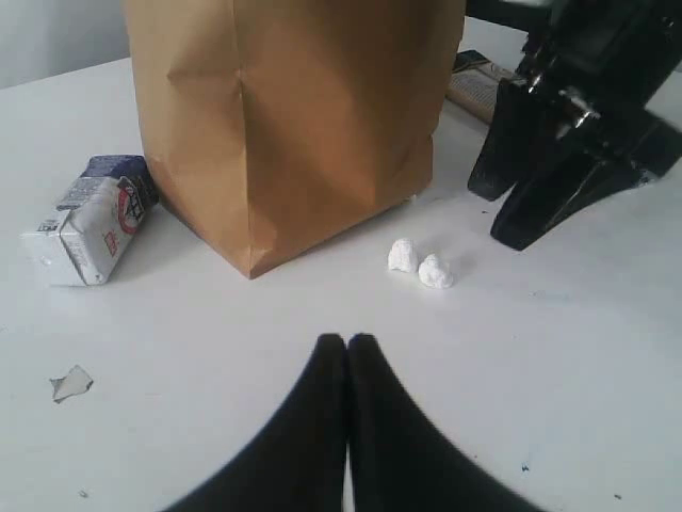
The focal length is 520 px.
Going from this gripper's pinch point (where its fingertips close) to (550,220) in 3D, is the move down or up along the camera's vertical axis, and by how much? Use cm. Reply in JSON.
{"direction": "up", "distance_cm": 3.9}

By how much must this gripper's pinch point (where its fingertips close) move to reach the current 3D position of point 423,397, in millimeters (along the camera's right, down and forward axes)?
(45, 59, 172)

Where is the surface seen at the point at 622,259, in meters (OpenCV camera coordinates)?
(0.207, 0.020, 0.386)

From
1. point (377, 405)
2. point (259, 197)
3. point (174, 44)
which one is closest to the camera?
point (377, 405)

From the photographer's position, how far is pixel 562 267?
380 millimetres

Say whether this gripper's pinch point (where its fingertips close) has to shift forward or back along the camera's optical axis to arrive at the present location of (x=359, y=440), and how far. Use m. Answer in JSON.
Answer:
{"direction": "back", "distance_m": 0.041}

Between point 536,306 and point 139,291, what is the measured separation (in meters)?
0.267

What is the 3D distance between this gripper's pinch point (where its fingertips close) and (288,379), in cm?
19.2

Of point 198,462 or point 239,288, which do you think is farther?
point 239,288

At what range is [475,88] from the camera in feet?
1.900

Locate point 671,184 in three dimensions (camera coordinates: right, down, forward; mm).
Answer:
(295, -43, 470)

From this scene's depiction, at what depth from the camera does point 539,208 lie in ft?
0.943

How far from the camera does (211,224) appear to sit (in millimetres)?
367

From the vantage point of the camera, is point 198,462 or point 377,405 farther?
point 198,462

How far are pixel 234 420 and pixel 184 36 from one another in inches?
8.12

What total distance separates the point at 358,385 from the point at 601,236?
1.233ft

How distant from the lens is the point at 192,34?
0.279m

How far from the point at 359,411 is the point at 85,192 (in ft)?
1.107

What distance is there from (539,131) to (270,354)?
202 millimetres

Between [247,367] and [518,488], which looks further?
[247,367]

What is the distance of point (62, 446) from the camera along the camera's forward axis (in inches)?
10.62

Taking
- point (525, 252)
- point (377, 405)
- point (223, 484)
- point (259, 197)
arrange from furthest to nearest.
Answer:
point (525, 252), point (259, 197), point (377, 405), point (223, 484)

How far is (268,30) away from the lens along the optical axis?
273 mm

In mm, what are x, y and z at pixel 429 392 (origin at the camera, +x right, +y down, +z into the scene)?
(51, 89, 295)

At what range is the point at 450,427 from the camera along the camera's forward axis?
10.93 inches

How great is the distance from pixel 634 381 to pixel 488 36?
635 millimetres

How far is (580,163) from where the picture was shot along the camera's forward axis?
0.266m
